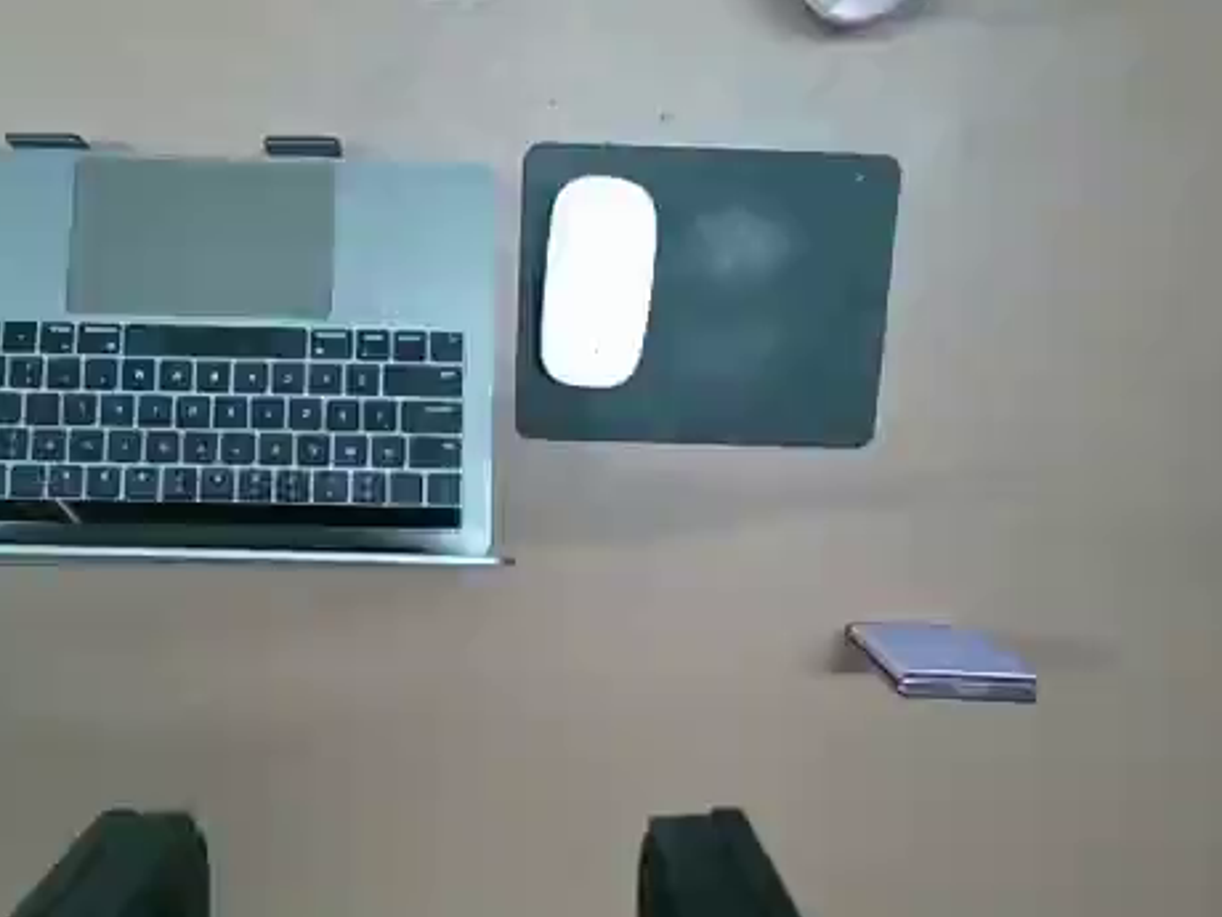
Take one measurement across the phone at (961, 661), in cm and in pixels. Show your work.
Real span ≈ 8.3 cm
Edge pixels: (868, 657), (1030, 665)
Apparent span = sqrt((1030 - 868)^2 + (665 - 657)^2) = 162 px
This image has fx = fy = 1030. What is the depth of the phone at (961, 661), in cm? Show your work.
Depth = focal length * real span / apparent span = 1030 * 8.3 / 162 = 52.8 cm
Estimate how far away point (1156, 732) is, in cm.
63.8
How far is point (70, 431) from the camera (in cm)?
52.3
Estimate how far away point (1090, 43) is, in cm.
55.0
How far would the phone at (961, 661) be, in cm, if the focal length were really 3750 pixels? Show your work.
Depth = focal length * real span / apparent span = 3750 * 8.3 / 162 = 192.1 cm
